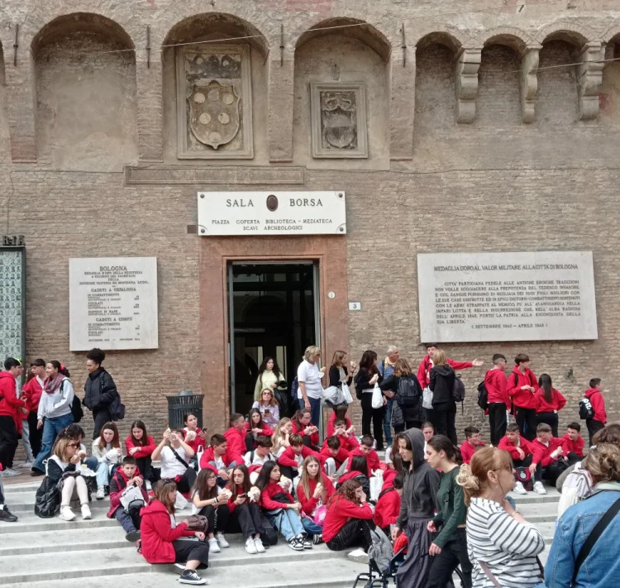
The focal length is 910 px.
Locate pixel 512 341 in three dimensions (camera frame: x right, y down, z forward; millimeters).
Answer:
(3658, 849, 16422)

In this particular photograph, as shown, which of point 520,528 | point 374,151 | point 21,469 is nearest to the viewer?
point 520,528

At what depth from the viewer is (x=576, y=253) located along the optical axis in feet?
54.7

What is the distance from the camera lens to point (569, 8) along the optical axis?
1656 centimetres

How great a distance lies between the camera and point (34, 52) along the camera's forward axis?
1584 cm

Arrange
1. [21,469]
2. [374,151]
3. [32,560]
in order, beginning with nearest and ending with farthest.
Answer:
[32,560], [21,469], [374,151]

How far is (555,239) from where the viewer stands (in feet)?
54.9

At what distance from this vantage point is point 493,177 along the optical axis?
16.8 metres

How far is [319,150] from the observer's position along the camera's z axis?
653 inches

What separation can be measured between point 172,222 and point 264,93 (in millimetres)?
2943

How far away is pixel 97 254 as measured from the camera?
15.8 meters

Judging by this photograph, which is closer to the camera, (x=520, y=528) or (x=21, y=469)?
(x=520, y=528)

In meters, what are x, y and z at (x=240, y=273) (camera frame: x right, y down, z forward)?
(-1.43, -0.42, 18.64)

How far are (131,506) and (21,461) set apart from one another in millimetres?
5327

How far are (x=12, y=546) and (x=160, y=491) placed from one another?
78.4 inches

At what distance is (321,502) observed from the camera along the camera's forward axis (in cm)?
1062

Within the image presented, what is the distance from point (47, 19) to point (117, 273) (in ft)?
14.7

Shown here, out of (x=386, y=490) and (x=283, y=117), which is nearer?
(x=386, y=490)

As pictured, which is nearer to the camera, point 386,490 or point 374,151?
point 386,490

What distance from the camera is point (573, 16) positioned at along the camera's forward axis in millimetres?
16531

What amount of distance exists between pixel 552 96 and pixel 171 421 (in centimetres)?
930

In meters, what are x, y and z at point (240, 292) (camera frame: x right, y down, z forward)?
(-1.48, -0.04, 19.52)

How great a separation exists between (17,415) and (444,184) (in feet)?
27.8
